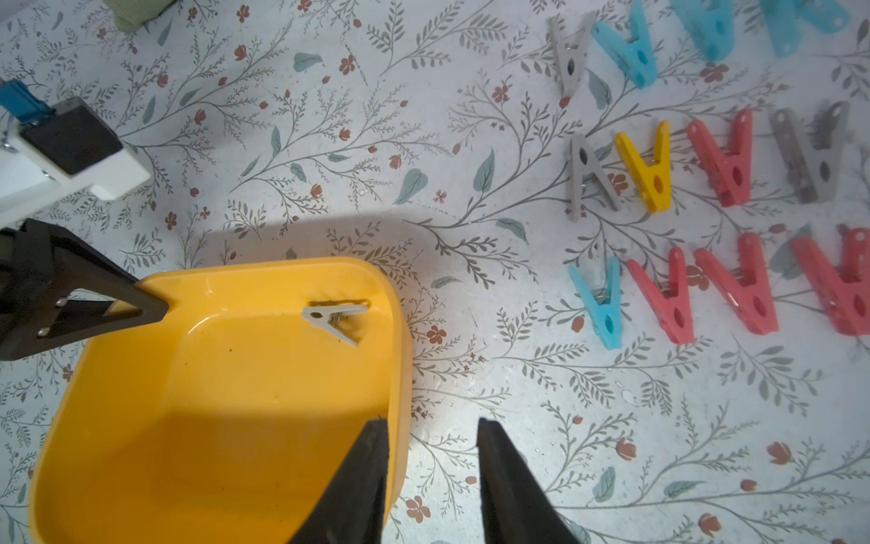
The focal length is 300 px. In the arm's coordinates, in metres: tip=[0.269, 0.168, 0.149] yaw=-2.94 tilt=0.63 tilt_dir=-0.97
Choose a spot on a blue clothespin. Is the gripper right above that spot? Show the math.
Blue clothespin: at (605, 314)
Spot straight below the gripper: (484, 360)
Error right in the image ≈ 0.080 m
Error up in the image ≈ 0.034 m
Image right, in the arm's axes = (cos(yaw), sin(yaw)) = (cos(-2.94), sin(-2.94)) = (-0.980, -0.200)
Image up, in the arm's axes = (-sin(yaw), cos(yaw)) = (0.200, -0.980)
Move = error right * image right + error up * image up = 0.080 * (-0.980, -0.200) + 0.034 * (0.200, -0.980) = (-0.072, -0.049) m
New position = tip + move = (0.269, 0.168) + (-0.072, -0.049) = (0.197, 0.119) m
Distance to move = sqrt((-0.072)^2 + (-0.049)^2) = 0.087 m
Lined up (within 0.02 m)? 0.087 >= 0.02, so no
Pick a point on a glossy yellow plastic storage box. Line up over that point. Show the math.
Glossy yellow plastic storage box: at (219, 405)
Spot straight below the gripper: (484, 360)
Error right in the image ≈ -0.225 m
Error up in the image ≈ -0.043 m
Image right, in the arm's axes = (cos(yaw), sin(yaw)) = (cos(-2.94), sin(-2.94)) = (-0.980, -0.200)
Image up, in the arm's axes = (-sin(yaw), cos(yaw)) = (0.200, -0.980)
Move = error right * image right + error up * image up = -0.225 * (-0.980, -0.200) + (-0.043) * (0.200, -0.980) = (0.212, 0.087) m
New position = tip + move = (0.269, 0.168) + (0.212, 0.087) = (0.481, 0.255) m
Distance to move = sqrt(0.212^2 + 0.087^2) = 0.229 m
Lined up to begin with (within 0.02 m)? 0.229 >= 0.02, so no
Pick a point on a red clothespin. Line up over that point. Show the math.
Red clothespin: at (747, 293)
Spot straight below the gripper: (484, 360)
Error right in the image ≈ 0.157 m
Error up in the image ≈ 0.045 m
Image right, in the arm's axes = (cos(yaw), sin(yaw)) = (cos(-2.94), sin(-2.94)) = (-0.980, -0.200)
Image up, in the arm's axes = (-sin(yaw), cos(yaw)) = (0.200, -0.980)
Move = error right * image right + error up * image up = 0.157 * (-0.980, -0.200) + 0.045 * (0.200, -0.980) = (-0.145, -0.076) m
New position = tip + move = (0.269, 0.168) + (-0.145, -0.076) = (0.124, 0.092) m
Distance to move = sqrt((-0.145)^2 + (-0.076)^2) = 0.164 m
Lined up to begin with (within 0.02 m)? 0.164 >= 0.02, so no
